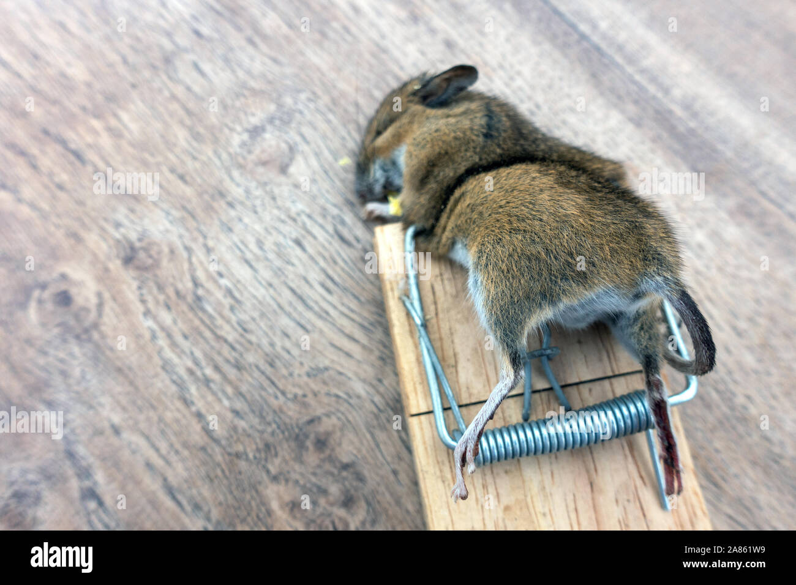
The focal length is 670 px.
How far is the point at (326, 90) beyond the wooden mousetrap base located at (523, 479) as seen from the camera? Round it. 3 centimeters
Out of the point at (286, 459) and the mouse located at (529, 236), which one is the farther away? the point at (286, 459)
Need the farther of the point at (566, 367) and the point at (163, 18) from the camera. the point at (163, 18)
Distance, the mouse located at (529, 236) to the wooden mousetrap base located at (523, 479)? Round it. 4 centimeters
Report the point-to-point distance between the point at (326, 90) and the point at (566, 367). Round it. 8 centimeters
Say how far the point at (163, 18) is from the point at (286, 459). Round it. 10 centimeters
